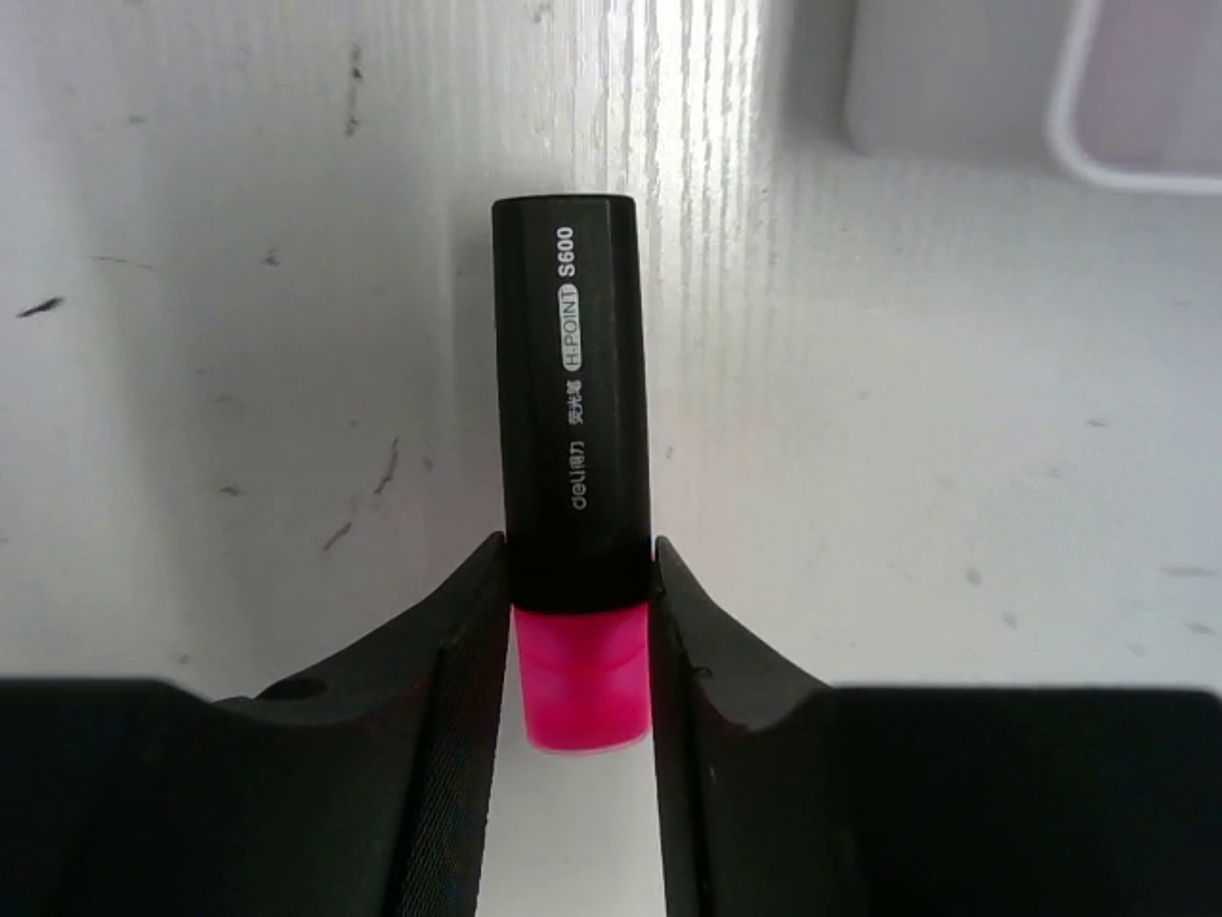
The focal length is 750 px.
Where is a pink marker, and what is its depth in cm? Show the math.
Position in the image: (569, 352)
Edges: (564, 195), (587, 750)
Size in the image = sqrt((587 - 564)^2 + (750 - 195)^2) = 555 px
True size ≈ 10.1 cm
Distance = focal length * true size / size in the image = 750 * 10.1 / 555 = 13.6 cm
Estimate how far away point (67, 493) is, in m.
0.170
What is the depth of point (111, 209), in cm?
14.7
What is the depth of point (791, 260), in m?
0.169
